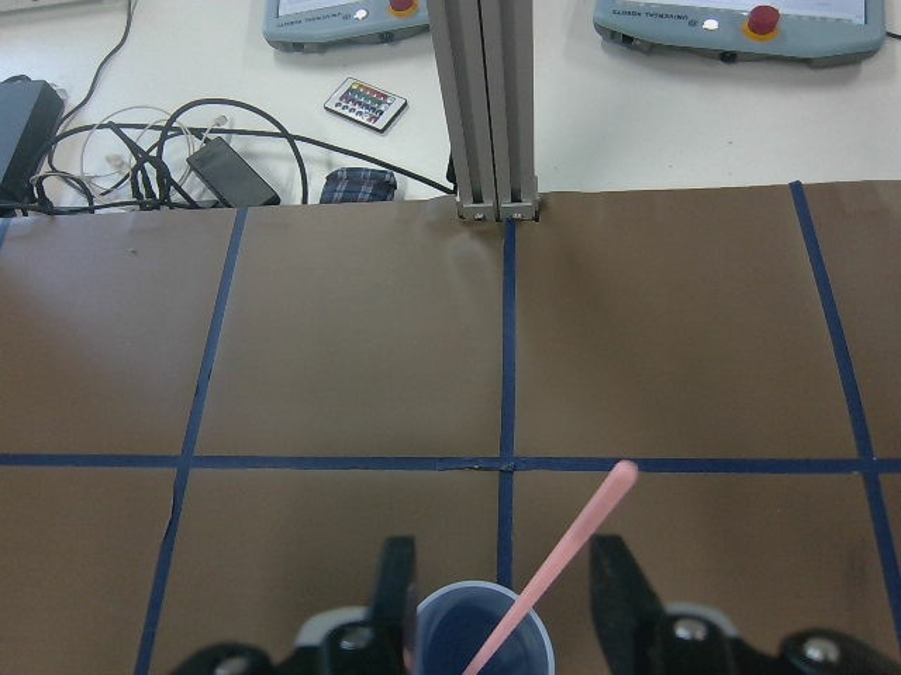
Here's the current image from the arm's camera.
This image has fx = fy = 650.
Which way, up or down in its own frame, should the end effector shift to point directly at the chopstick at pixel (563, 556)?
down
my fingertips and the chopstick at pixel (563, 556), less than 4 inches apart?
yep
